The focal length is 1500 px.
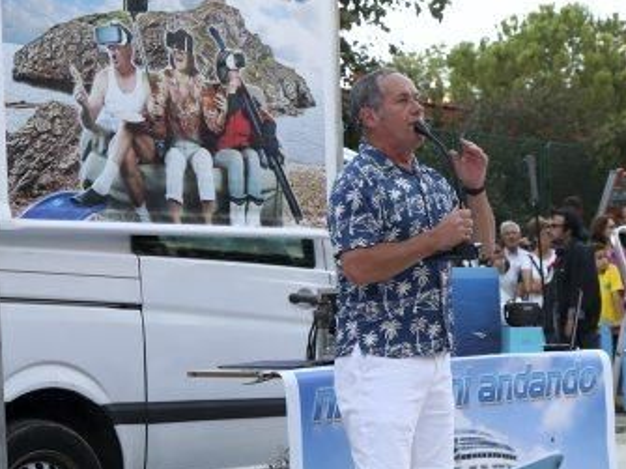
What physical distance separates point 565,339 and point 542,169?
23.6 ft

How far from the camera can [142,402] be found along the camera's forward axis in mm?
6982

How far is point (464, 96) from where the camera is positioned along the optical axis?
2668 inches

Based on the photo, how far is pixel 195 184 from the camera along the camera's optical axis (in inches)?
282

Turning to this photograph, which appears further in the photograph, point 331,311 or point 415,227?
point 331,311

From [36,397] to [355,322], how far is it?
2079mm

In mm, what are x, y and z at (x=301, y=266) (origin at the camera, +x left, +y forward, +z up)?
(59, 8016, -169)

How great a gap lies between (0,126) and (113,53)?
75 centimetres

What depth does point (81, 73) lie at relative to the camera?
6759 millimetres

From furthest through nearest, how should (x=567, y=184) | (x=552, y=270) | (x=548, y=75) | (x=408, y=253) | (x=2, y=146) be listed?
(x=548, y=75)
(x=567, y=184)
(x=552, y=270)
(x=2, y=146)
(x=408, y=253)

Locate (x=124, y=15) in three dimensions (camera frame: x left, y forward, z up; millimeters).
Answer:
(864, 6942, 1003)

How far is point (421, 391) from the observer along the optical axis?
202 inches

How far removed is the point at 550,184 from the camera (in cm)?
2073

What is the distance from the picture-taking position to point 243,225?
7301 millimetres

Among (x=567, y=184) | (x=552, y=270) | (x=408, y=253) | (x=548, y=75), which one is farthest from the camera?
(x=548, y=75)

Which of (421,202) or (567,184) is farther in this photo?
(567,184)

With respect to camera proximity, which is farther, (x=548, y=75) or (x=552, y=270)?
(x=548, y=75)

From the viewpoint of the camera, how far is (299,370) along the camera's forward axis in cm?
562

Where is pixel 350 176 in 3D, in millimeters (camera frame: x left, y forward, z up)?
(-130, 5227, 201)

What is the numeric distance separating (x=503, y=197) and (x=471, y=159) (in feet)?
45.5

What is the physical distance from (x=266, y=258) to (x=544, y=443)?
1.83m

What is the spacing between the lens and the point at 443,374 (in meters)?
5.24

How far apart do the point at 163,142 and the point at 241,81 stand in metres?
0.66
